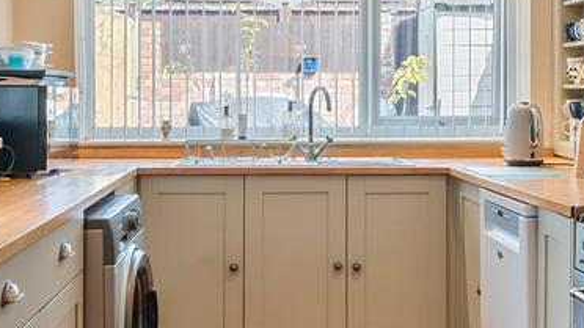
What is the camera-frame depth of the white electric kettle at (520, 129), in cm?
395.5
